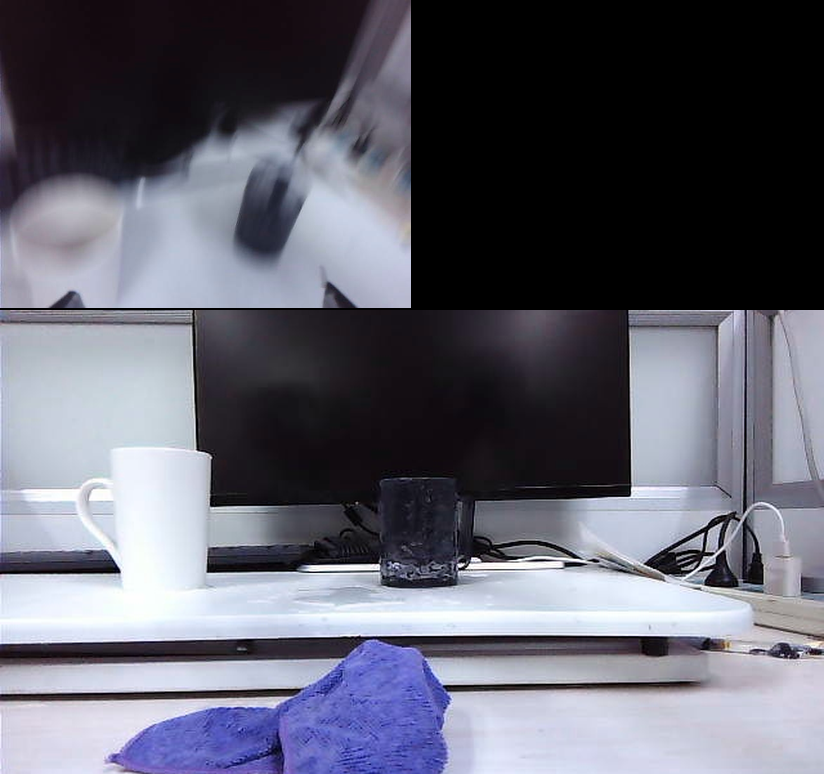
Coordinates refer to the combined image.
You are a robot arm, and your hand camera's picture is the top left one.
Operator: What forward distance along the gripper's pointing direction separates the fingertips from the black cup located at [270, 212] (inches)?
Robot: Still 9.0 inches.
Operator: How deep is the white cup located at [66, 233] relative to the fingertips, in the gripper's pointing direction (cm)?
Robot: Around 18.0 centimetres to go.
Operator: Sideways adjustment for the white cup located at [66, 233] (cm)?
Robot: Should be 15.4 centimetres left.
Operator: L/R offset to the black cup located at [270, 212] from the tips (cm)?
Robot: 5.2 centimetres right or so.
